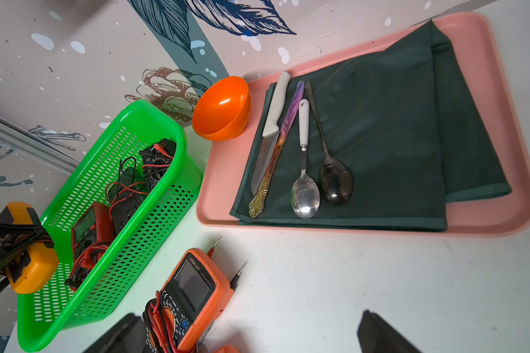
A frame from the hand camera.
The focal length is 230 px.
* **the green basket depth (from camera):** 349 mm.
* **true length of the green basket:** 374 mm.
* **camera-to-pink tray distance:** 202 mm.
